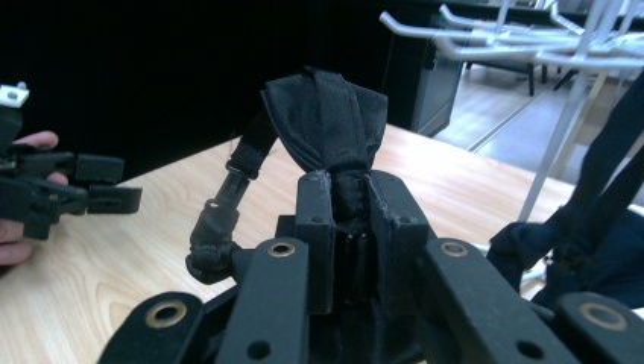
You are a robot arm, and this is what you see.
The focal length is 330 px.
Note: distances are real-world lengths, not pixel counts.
point-to-point distance the spot at pixel [190, 288]–the spot at pixel [444, 119]	1997 mm
more distant: the spot at pixel [444, 119] or the spot at pixel [155, 278]	the spot at pixel [444, 119]
lens-to-spot at pixel [432, 269] distance	67 mm
lens-to-spot at pixel [265, 272] distance	63 mm
the spot at pixel [515, 161] depth	1856 mm
